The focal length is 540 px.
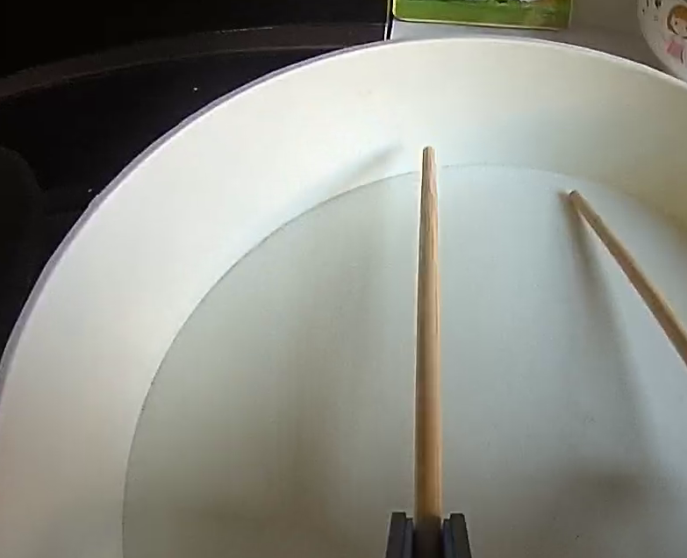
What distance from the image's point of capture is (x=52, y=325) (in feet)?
0.39

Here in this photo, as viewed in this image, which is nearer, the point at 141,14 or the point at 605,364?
the point at 605,364

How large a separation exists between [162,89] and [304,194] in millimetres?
176

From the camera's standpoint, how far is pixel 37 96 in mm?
332

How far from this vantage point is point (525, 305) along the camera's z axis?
6.78 inches

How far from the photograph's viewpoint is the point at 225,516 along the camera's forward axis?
0.14m

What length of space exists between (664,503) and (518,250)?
100mm

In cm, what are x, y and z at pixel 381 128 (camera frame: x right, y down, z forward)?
(1.2, -5.5, 19.1)

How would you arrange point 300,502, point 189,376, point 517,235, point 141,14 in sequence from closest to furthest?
point 300,502, point 189,376, point 517,235, point 141,14

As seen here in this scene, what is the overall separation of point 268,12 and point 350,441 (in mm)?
284

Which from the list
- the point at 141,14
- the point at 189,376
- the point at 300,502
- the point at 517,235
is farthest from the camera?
the point at 141,14

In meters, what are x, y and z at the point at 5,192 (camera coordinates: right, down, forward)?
(-0.144, -0.044, 0.196)

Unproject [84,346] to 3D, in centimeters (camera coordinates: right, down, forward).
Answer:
(-7.0, 1.4, 13.2)

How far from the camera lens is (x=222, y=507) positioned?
13.9 cm

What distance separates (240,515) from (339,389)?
0.155 feet

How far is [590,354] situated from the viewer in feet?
0.53

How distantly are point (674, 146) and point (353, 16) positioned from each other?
0.22 m

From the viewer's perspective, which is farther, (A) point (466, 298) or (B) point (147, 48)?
(B) point (147, 48)

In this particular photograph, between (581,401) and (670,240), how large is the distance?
0.288 ft

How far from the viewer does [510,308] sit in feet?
0.56

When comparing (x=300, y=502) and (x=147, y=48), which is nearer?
(x=300, y=502)

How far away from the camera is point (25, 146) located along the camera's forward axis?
296 mm

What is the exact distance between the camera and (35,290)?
4.66 inches
